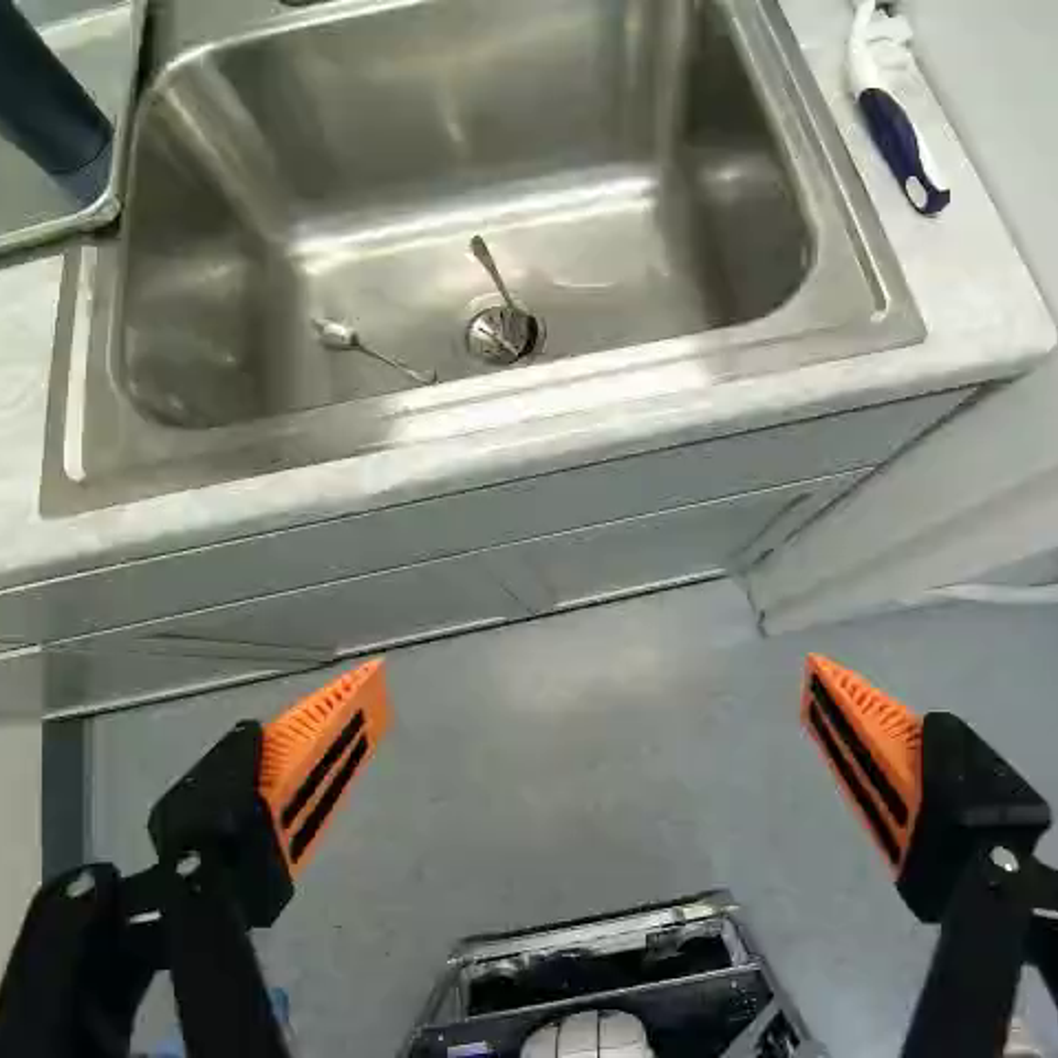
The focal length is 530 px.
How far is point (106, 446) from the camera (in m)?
0.371
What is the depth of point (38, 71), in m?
0.373
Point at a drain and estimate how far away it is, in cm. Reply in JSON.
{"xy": [505, 336], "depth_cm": 63.3}
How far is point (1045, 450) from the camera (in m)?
0.400
